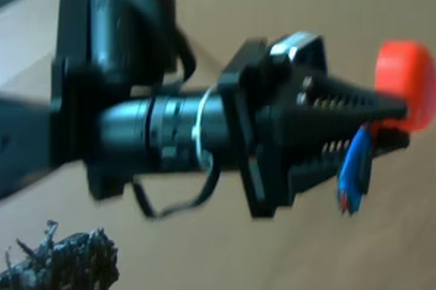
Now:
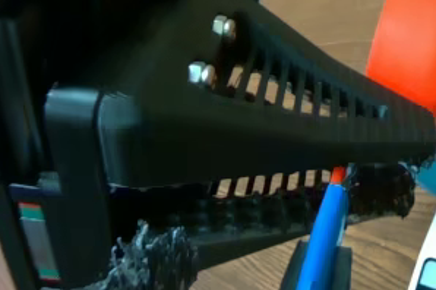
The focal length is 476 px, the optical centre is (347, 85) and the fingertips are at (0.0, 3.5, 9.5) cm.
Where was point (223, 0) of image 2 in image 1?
[304, 71]
